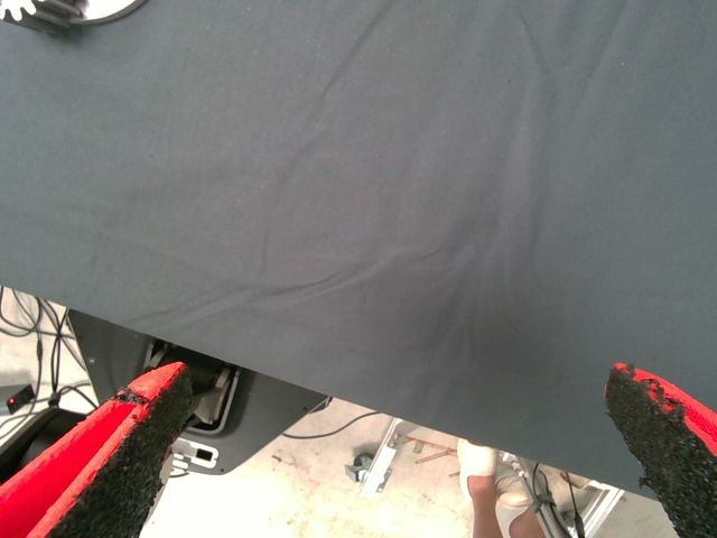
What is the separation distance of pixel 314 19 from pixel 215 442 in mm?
1007

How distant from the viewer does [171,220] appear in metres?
0.317

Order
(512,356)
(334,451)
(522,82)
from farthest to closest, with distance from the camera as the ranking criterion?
(334,451) > (512,356) > (522,82)

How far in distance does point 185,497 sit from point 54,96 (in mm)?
1511

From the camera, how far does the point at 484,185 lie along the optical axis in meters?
0.312

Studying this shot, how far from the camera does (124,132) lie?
299 millimetres

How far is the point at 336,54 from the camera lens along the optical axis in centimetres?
28.6

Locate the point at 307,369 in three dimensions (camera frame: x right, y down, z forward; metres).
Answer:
(-0.048, 0.088, 0.355)

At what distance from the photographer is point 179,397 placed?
0.091 m

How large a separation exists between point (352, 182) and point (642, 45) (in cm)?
21.6

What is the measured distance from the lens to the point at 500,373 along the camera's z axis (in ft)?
1.169

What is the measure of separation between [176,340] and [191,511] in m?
1.424

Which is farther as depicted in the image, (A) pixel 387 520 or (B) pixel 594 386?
(A) pixel 387 520

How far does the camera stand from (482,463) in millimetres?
1397

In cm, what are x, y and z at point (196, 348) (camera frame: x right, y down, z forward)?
(-13.7, 6.9, 34.8)

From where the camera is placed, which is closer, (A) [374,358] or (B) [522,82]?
(B) [522,82]

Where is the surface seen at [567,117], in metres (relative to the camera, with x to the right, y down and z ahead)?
(0.141, -0.102, 0.298)

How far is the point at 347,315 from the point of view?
34.1cm

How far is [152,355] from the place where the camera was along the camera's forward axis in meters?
0.958

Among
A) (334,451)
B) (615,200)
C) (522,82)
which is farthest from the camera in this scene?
(334,451)

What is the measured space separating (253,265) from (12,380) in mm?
1449

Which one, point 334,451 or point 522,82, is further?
point 334,451

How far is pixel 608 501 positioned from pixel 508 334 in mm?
1318
